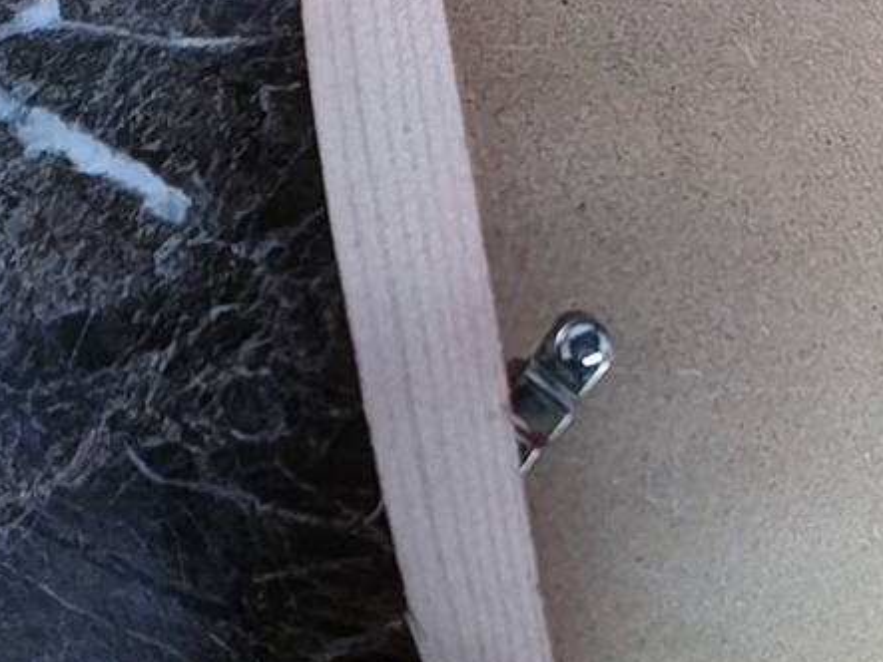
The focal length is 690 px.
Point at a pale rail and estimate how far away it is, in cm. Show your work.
Pixel: (423, 322)
Edge pixels: (365, 412), (508, 388)
Span in the image = √((508 − 365)² + (412 − 388)²) = 145 px
Physical span ≈ 1.6 cm
Distance = focal length × physical span ÷ span in the image = 690 × 1.6 ÷ 145 = 7.6 cm
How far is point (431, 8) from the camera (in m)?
0.070
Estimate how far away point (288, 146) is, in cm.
8.3
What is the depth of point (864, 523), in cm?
9.8
